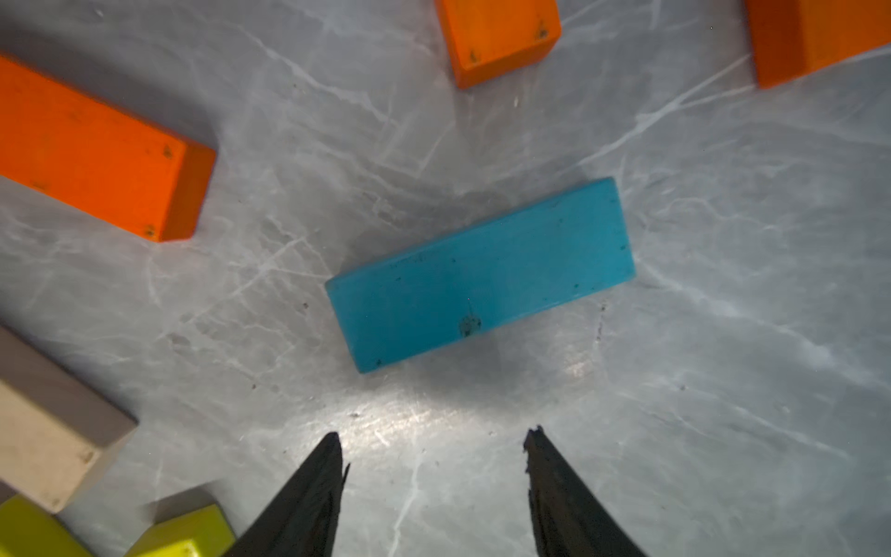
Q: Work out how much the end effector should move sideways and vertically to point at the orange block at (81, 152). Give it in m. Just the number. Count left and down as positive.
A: +0.101, -0.077
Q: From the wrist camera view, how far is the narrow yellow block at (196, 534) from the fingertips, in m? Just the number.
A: 0.095
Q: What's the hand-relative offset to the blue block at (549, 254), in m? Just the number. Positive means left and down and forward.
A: -0.033, -0.050, +0.024
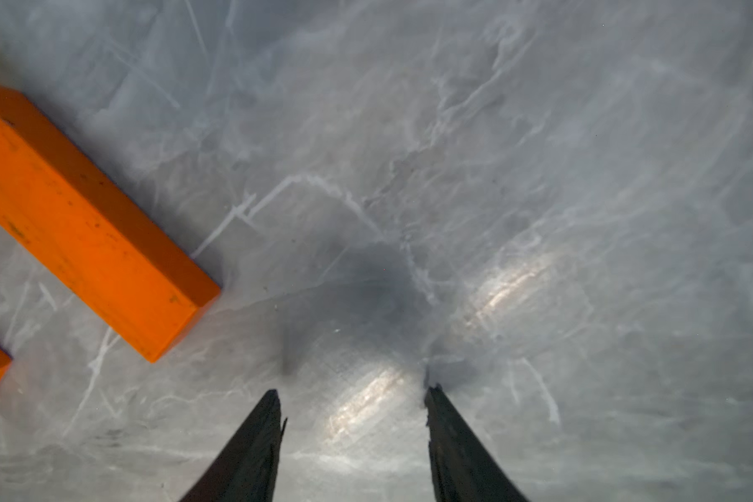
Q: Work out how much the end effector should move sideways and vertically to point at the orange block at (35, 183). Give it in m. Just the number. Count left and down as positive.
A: +0.095, -0.066
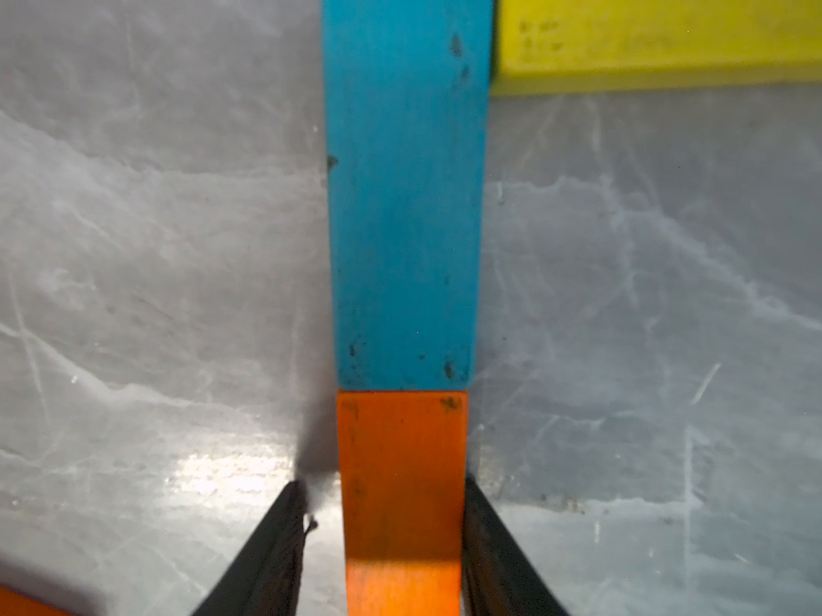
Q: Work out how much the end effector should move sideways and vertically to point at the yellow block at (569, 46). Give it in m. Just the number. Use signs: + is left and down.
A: -0.032, -0.098
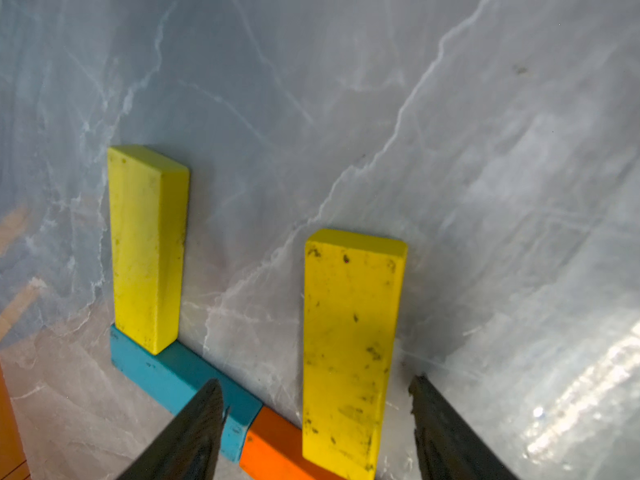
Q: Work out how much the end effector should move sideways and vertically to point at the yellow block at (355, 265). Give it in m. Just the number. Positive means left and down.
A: -0.010, -0.046
